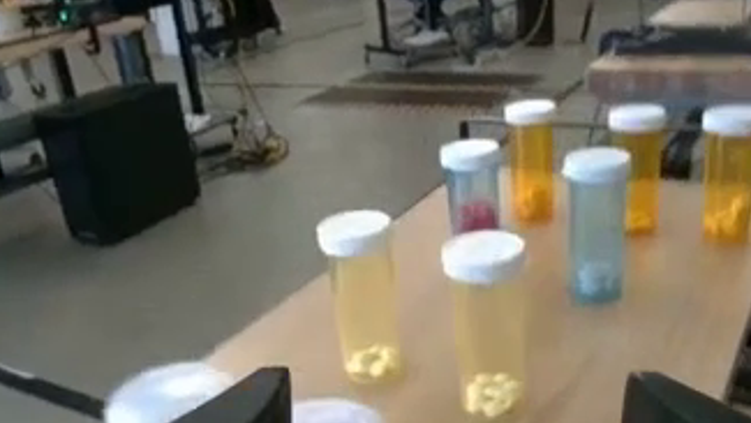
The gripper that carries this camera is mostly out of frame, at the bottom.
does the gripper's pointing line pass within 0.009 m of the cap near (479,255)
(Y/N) N
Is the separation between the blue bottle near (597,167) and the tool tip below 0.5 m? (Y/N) Y
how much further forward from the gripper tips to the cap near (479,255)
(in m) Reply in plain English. Still 0.125 m.
